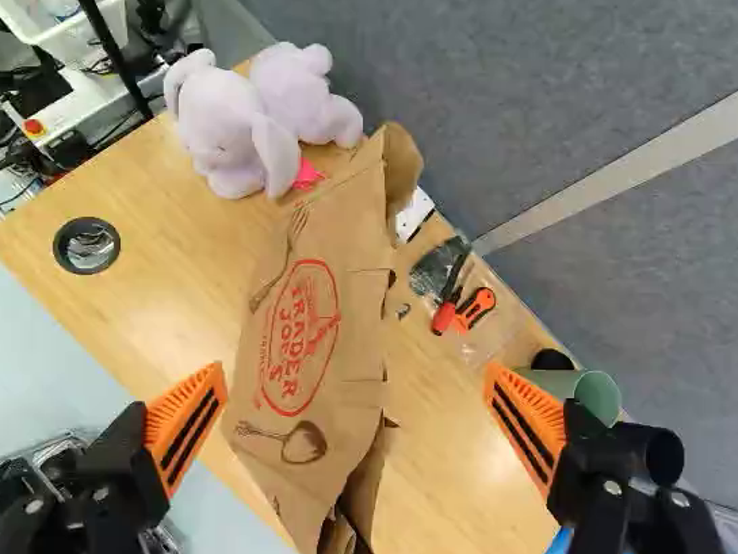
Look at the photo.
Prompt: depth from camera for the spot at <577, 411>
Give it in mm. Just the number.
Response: 130

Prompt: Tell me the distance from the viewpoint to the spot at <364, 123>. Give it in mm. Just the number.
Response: 684

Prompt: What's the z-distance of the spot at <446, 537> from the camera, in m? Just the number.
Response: 0.54

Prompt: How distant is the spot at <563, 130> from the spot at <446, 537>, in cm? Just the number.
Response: 66

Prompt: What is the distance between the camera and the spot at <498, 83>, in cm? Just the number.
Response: 45

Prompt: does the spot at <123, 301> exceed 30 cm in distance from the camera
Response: Yes

